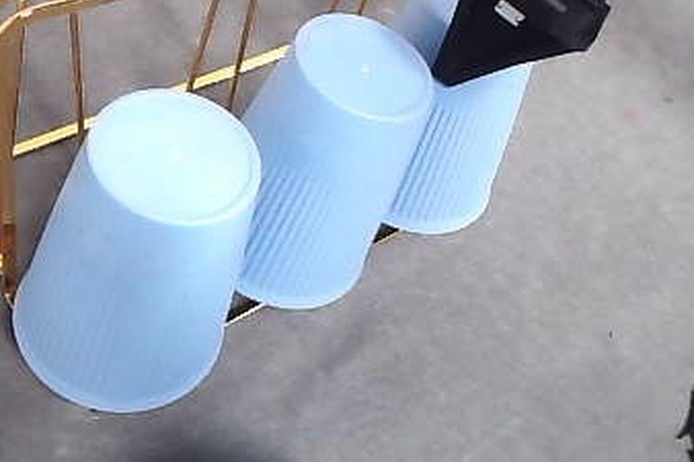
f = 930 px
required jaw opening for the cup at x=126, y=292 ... 67 mm
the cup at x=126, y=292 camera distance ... 309 mm
